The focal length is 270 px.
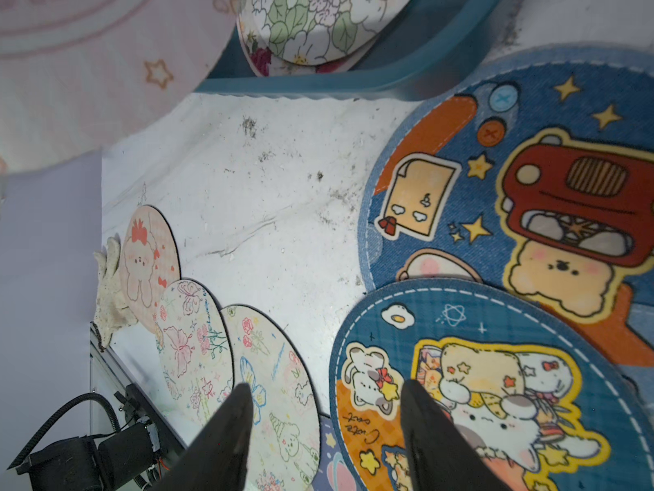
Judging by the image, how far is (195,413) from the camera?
35.5 cm

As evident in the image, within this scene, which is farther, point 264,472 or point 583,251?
point 264,472

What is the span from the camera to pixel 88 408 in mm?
631

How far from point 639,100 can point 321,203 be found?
18.0 centimetres

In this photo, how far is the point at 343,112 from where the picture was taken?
210 millimetres

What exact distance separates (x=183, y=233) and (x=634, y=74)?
0.40 meters

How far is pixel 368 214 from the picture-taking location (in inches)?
7.95

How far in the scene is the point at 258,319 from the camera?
0.28 meters

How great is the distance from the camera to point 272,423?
0.27 m

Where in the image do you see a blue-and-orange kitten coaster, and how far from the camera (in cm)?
[489,403], 16.7 cm

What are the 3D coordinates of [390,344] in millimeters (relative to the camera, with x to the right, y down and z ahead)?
(45, 66, 198)

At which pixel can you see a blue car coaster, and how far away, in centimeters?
(573, 190), 13.8 centimeters

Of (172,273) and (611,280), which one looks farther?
(172,273)

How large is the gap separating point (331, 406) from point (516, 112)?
0.760 ft

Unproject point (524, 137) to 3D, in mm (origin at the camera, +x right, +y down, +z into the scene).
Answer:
(105, -54, 147)

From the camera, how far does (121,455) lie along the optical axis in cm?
37.7

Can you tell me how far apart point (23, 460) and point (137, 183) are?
1.123 ft

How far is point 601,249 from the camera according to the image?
0.438 feet

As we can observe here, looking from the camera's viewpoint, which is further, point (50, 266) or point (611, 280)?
point (50, 266)
